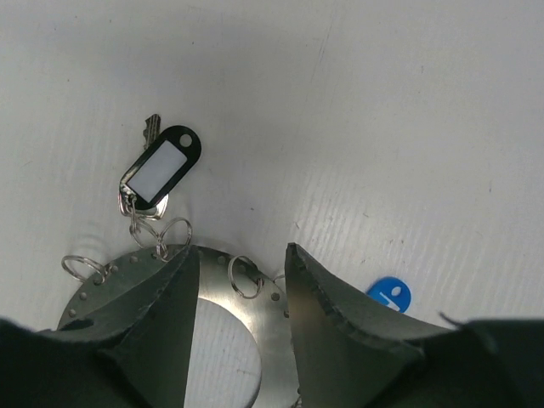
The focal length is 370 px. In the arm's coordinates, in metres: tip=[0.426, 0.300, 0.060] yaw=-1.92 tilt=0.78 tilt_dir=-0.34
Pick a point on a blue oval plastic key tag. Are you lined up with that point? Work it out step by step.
Blue oval plastic key tag: pixel (390, 292)
Spot straight below the gripper: (243, 233)
Offset right in the picture ≈ 0.078 m
Offset up in the picture ≈ -0.033 m
Picture right, in the arm's axes = (cos(yaw), sin(yaw)) = (cos(-1.92), sin(-1.92)) = (-0.342, -0.940)
Picture up, in the arm's axes = (-sin(yaw), cos(yaw)) = (0.940, -0.342)
Move = offset right · picture right + offset up · picture up = 0.078 · (-0.342, -0.940) + (-0.033) · (0.940, -0.342) = (-0.058, -0.062) m
New position = tip + move = (0.426, 0.300) + (-0.058, -0.062) = (0.368, 0.238) m
Length of the move = √((-0.058)² + (-0.062)²) = 0.085 m
Lined up (within 0.02 m)? 0.085 ≥ 0.02, so no
